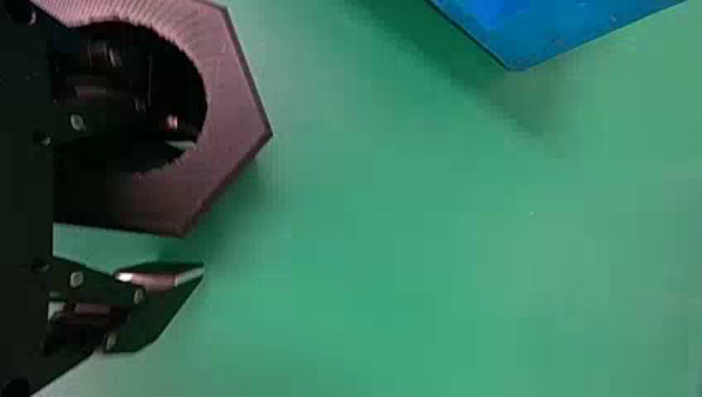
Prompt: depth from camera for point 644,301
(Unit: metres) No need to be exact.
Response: 0.32 metres

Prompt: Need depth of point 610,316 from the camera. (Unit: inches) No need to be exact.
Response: 12 inches

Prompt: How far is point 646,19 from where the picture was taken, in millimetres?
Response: 328 millimetres

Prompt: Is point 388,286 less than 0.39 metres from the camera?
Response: Yes

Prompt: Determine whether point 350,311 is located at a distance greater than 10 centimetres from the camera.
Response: Yes

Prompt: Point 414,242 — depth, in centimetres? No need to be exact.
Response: 22 centimetres

